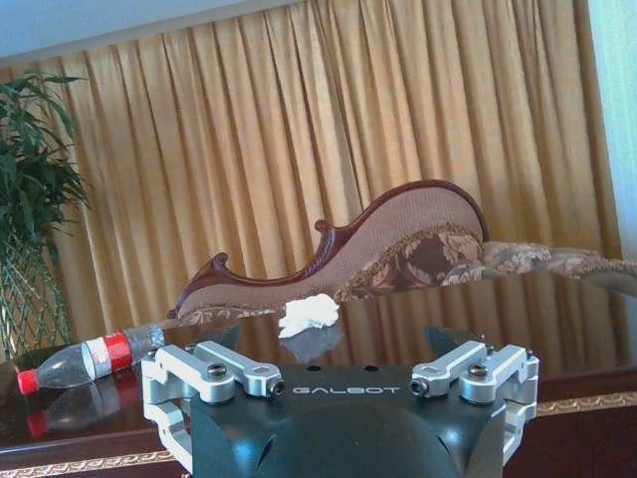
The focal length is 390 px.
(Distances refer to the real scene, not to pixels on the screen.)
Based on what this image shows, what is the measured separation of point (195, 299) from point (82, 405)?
1.54 metres

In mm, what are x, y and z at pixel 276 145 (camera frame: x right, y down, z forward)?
(-244, -622, 2518)

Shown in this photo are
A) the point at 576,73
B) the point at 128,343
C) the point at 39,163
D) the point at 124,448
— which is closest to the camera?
the point at 124,448

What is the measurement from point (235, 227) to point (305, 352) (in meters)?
2.10

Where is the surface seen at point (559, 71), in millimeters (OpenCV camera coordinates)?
(1509, -1052, 2375)

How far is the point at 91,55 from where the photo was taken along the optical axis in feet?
8.41

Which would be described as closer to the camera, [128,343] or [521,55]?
[128,343]

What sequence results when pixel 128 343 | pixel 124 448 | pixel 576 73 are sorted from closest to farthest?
1. pixel 124 448
2. pixel 128 343
3. pixel 576 73

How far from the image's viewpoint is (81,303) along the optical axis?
268.2 cm

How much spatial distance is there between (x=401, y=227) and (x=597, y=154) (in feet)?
4.77

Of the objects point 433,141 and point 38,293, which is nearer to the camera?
point 38,293

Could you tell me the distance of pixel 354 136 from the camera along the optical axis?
2482mm

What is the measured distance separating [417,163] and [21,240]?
2.26 m

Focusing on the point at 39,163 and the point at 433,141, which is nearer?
the point at 39,163

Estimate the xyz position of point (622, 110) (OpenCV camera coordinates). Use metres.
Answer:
(1.470, -0.631, 1.845)

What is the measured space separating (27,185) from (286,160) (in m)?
1.40

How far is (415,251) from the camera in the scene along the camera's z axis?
1702mm

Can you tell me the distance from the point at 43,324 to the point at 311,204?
5.430ft

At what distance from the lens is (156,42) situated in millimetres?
2525

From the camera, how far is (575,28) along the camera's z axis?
2.32 m

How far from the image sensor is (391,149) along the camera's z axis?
8.226ft

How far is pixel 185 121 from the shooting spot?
2.56 m

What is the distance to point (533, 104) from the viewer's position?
2.38 metres
